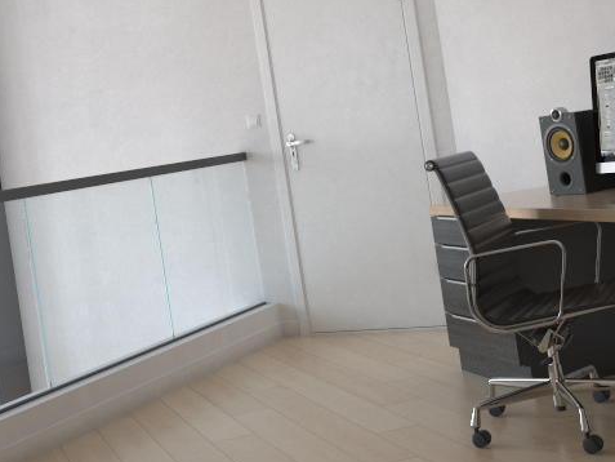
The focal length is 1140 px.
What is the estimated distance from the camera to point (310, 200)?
656 cm

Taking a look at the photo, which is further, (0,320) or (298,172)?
(298,172)

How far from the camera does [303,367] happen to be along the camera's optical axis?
579 cm

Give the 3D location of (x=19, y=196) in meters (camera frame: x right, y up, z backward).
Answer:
(-1.24, 0.14, -4.85)

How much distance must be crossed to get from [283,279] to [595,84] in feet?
8.63

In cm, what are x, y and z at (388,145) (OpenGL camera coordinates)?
(44, 47, -631)

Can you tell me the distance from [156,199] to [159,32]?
4.73 feet

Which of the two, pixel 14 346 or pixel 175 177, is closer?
pixel 14 346

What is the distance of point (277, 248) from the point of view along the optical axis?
669cm

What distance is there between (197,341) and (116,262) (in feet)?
2.26

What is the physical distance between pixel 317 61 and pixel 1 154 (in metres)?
2.39

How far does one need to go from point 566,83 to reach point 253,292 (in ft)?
7.82

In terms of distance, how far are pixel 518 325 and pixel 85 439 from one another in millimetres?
2000

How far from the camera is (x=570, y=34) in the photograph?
16.3 ft

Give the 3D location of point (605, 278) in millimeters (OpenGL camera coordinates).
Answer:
(1202, -185, -4765)

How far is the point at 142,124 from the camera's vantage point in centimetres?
697

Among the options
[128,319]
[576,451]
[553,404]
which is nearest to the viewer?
[576,451]

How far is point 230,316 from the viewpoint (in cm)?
639

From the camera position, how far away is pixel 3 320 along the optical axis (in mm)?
4729

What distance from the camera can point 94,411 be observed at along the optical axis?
5.06 meters

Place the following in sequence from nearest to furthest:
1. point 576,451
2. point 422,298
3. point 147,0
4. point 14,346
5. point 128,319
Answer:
point 576,451
point 14,346
point 128,319
point 422,298
point 147,0

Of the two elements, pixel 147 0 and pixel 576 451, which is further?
pixel 147 0

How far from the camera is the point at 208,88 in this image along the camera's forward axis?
6.74 m
